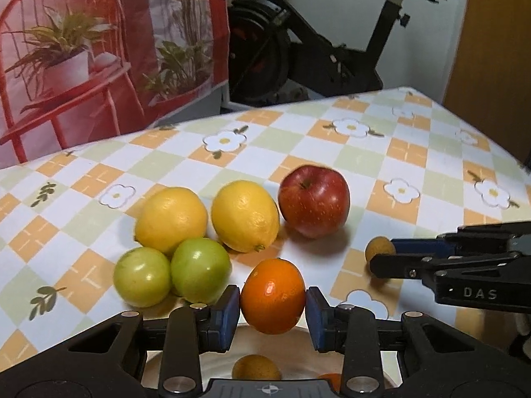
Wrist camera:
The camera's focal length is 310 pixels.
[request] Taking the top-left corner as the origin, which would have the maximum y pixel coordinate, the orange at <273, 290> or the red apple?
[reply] The orange.
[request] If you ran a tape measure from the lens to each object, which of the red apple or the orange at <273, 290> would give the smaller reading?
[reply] The orange.
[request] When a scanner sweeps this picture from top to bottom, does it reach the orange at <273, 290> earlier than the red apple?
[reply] No.
